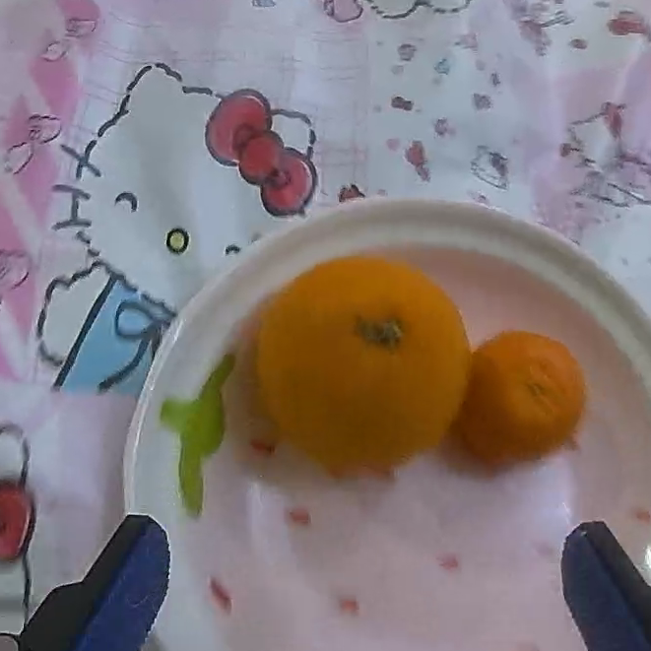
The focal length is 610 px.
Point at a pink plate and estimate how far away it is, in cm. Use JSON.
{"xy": [384, 636], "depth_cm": 18.0}
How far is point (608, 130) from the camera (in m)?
0.251
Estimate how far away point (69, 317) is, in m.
0.178
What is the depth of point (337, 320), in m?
0.159
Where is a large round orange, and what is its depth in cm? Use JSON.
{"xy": [361, 347], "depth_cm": 15.7}
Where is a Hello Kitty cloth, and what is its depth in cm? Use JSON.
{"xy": [126, 5], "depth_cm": 21.5}
